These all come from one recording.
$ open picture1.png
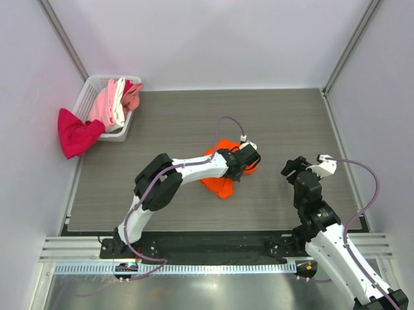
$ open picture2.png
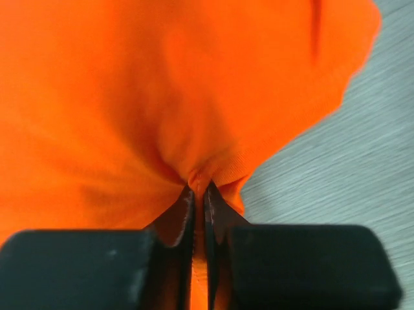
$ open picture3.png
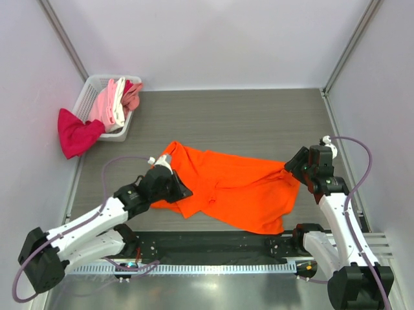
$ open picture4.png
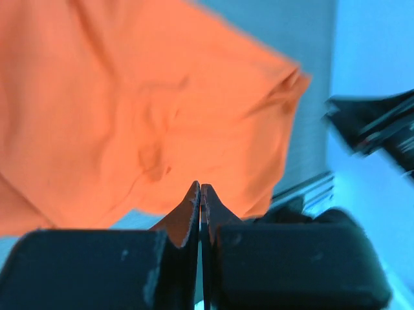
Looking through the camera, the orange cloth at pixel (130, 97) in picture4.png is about 27 cm away.
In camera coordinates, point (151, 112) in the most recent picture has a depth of 29 cm.
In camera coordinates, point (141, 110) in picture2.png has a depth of 14 cm.
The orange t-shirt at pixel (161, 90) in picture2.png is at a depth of 14 cm.
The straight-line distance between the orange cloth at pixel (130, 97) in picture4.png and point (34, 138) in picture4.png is 10 cm.
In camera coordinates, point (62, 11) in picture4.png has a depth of 22 cm.
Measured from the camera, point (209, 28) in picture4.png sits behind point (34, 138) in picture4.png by 13 cm.
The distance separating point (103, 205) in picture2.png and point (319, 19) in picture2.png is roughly 16 cm.
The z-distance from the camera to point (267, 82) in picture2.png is 13 cm.
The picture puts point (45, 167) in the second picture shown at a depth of 16 cm.
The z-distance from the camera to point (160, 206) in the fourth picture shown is 33 cm.
